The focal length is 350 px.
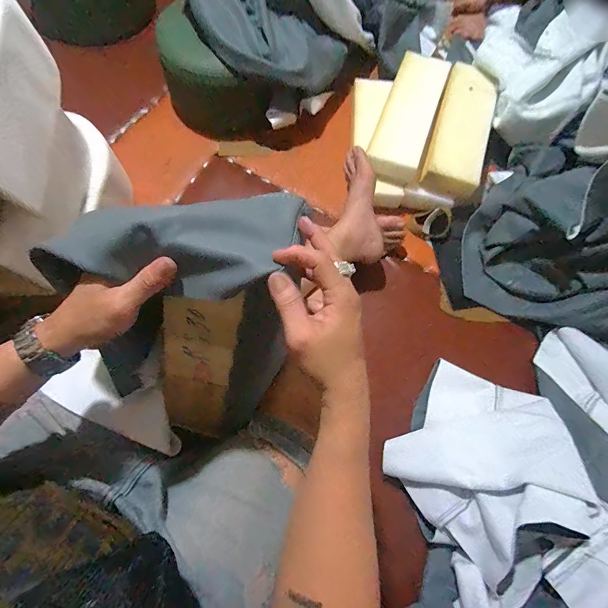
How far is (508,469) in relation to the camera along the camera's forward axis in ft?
1.84

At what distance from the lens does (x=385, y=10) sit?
2.893ft

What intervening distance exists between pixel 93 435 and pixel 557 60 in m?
1.09

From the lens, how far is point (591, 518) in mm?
499

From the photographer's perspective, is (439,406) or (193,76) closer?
(439,406)

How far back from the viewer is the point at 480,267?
0.82 meters

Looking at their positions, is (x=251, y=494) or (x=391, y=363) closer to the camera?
(x=251, y=494)

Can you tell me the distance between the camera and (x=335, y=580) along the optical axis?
0.28 meters

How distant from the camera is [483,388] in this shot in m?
0.69

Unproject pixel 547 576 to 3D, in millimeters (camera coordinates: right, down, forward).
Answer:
(345, 387, 500)

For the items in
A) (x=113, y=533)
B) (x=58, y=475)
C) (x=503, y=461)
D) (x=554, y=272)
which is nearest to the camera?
(x=113, y=533)

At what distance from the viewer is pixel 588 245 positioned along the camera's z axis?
2.221 feet

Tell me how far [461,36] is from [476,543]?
1266 mm

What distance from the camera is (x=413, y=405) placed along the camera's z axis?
70.1 cm

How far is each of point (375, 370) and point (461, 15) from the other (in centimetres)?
106.5

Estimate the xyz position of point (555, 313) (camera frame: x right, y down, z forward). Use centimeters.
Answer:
(53.3, 2.1, 74.7)

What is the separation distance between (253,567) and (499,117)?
3.304 feet

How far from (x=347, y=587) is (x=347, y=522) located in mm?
45

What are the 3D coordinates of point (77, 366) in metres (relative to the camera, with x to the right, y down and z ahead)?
(-0.298, 0.082, 0.465)

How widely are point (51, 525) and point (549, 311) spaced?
891mm

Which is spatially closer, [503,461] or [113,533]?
[113,533]

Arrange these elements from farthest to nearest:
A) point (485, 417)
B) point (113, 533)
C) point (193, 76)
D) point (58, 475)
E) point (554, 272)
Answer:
point (193, 76) → point (554, 272) → point (485, 417) → point (58, 475) → point (113, 533)

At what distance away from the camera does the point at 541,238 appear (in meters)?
0.72
